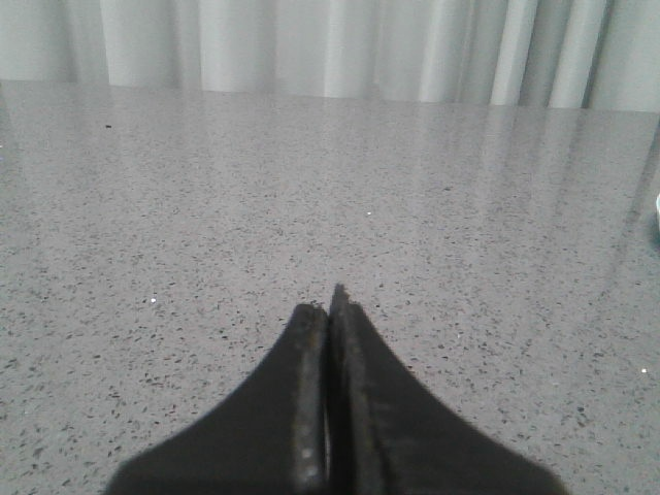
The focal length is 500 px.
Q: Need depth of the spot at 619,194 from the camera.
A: 41.9 cm.
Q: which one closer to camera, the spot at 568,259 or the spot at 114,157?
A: The spot at 568,259.
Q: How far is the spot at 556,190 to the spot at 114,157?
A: 38.1 cm.
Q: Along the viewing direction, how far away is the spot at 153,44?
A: 70.8 cm.
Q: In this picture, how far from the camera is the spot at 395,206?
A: 37.8 cm.
